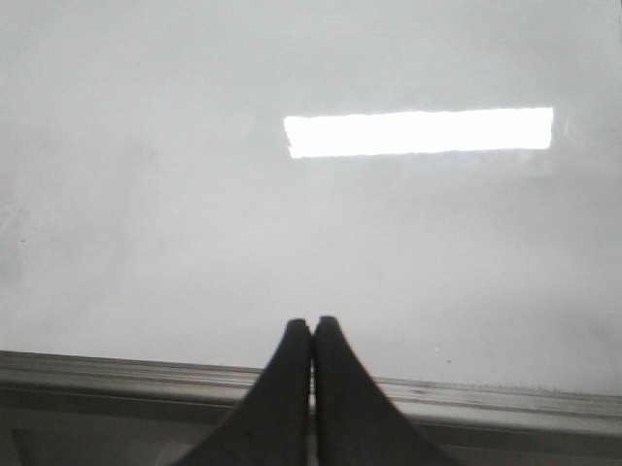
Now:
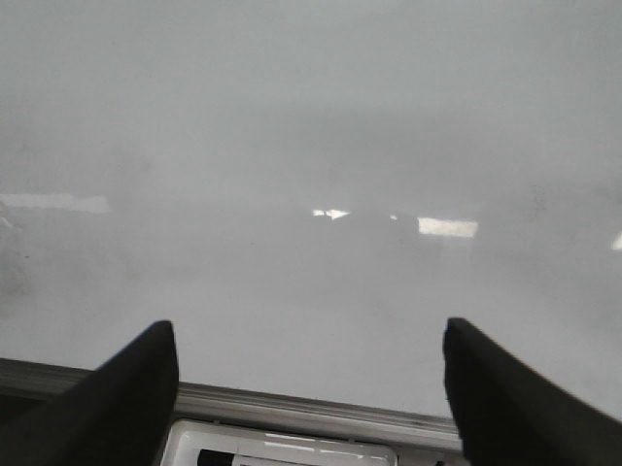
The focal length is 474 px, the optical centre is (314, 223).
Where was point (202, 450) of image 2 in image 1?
out of view
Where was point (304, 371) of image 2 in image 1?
hidden
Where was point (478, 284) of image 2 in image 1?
[465, 237]
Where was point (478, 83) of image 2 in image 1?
[441, 70]
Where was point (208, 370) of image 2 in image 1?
[190, 347]
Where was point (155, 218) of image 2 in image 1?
[154, 197]
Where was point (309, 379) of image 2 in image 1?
hidden
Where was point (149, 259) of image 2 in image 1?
[142, 235]
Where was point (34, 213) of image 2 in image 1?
[39, 199]
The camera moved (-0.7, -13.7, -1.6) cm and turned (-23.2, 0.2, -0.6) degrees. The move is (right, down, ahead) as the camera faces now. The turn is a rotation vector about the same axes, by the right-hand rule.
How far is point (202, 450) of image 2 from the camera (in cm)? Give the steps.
In image 1: out of view, so can't triangulate
Depth by eye ≈ 43.0 cm
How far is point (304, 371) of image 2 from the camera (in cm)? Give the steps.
In image 1: hidden, so can't triangulate
Depth by eye ≈ 29.4 cm
